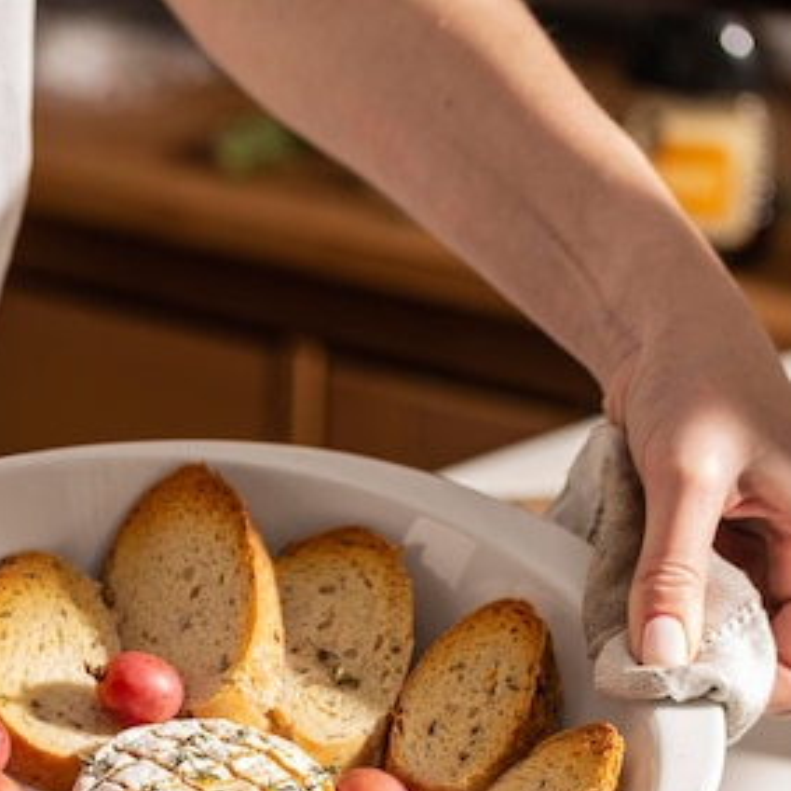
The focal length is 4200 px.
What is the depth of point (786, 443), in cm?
127.0
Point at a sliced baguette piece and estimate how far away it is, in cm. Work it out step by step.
Location: (199, 593)
Edge pixels: (160, 479), (247, 722)
Apparent size = √((247 − 160)² + (722 − 479)²) = 258 px
Real size ≈ 7.9 cm
Depth = focal length × real size ÷ apparent size = 4200 × 7.9 ÷ 258 = 128.6 cm
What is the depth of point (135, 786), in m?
1.175
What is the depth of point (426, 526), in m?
1.300
